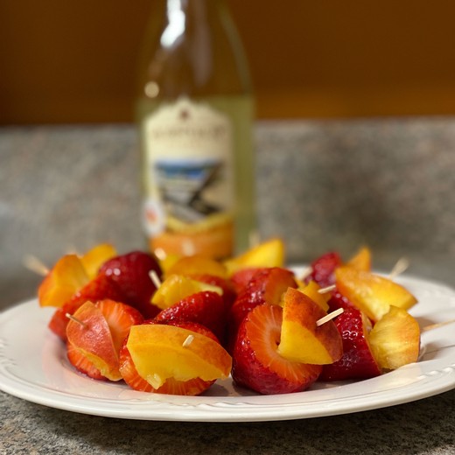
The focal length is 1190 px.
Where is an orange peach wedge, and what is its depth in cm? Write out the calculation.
Pixel: (176, 354)
Opposite edges: (126, 345), (231, 364)
Apparent span = √((231 - 126)² + (364 - 345)²) = 107 px
Actual span ≈ 4.3 cm
Distance = focal length · actual span / apparent span = 1190 · 4.3 / 107 = 47.8 cm
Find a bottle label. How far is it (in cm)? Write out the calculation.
Pixel: (189, 178)
Opposite edges: (184, 98), (192, 252)
Apparent span = √((192 - 184)² + (252 - 98)²) = 154 px
Actual span ≈ 10.3 cm
Distance = focal length · actual span / apparent span = 1190 · 10.3 / 154 = 79.6 cm
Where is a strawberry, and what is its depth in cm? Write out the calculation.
Pixel: (170, 382)
Opposite edges: (123, 378), (217, 340)
Apparent span = √((217 - 123)² + (378 - 340)²) = 101 px
Actual span ≈ 4.1 cm
Distance = focal length · actual span / apparent span = 1190 · 4.1 / 101 = 48.3 cm
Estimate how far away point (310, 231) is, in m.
0.896
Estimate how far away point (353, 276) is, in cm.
55.8
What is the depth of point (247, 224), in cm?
85.9
